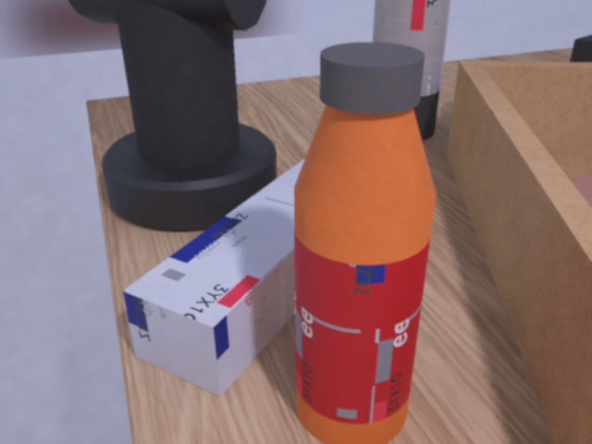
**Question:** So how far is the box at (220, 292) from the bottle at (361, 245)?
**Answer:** 8.8 cm

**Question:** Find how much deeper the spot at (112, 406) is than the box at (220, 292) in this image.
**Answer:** 106.3 cm

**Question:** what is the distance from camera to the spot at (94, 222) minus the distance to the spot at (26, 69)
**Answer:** -182.1 cm

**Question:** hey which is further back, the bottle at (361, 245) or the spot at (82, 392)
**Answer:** the spot at (82, 392)

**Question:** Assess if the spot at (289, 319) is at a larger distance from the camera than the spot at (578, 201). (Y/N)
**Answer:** Y

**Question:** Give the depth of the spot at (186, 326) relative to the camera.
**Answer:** 22.8 cm

